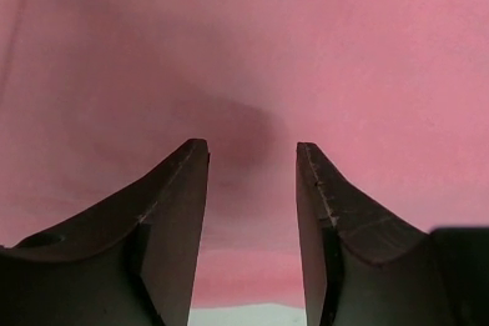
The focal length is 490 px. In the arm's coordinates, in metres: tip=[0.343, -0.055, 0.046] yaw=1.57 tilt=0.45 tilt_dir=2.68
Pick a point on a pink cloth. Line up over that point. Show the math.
Pink cloth: at (288, 41)
Spot straight below the gripper: (233, 97)
Error right in the picture ≈ 0.020 m
Error up in the picture ≈ 0.021 m
Picture right, in the arm's axes = (cos(yaw), sin(yaw)) = (cos(1.57), sin(1.57)) = (0.001, 1.000)
Picture up, in the arm's axes = (-sin(yaw), cos(yaw)) = (-1.000, 0.001)
Move = error right × picture right + error up × picture up = 0.020 × (0.001, 1.000) + 0.021 × (-1.000, 0.001) = (-0.021, 0.020) m
Target = tip + move = (0.343, -0.055) + (-0.021, 0.020) = (0.322, -0.035) m
Distance to move = √((-0.021)² + 0.020²) = 0.029 m
Lined up before the move (within 0.02 m)? 0.029 ≥ 0.02, so no
